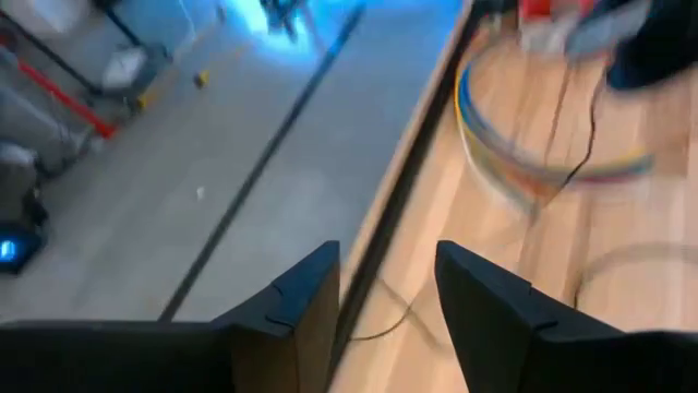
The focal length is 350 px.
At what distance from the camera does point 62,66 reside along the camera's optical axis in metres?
2.497

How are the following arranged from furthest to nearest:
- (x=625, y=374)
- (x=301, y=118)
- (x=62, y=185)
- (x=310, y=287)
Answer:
(x=62, y=185) → (x=301, y=118) → (x=310, y=287) → (x=625, y=374)

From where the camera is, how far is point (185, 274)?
1600 millimetres

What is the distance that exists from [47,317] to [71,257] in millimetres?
335

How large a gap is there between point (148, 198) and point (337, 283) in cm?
222.4

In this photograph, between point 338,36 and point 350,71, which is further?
point 338,36

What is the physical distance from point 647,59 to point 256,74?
2.413 m

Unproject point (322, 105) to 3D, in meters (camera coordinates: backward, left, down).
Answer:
(-1.939, 0.164, -0.519)

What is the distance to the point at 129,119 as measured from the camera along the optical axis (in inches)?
101.50

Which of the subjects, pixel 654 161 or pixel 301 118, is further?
pixel 301 118

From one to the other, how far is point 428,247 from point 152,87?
9.638 feet

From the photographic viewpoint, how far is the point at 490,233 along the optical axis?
392mm

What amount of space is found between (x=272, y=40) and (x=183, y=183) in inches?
48.66

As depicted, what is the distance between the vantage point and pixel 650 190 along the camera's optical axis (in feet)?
1.179

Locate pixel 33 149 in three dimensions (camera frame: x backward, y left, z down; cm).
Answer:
(-263.6, 241.0, -38.5)

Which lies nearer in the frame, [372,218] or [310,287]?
[310,287]

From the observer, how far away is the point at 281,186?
5.599 feet

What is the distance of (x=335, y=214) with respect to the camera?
1.520m

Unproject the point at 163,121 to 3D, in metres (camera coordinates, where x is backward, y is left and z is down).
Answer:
(-2.392, 1.291, -0.534)

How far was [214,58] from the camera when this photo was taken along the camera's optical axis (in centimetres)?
263.2

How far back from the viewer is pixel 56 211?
7.324 feet

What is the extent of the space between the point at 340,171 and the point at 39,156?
2.482 meters

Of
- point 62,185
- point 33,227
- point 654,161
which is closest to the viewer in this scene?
point 654,161
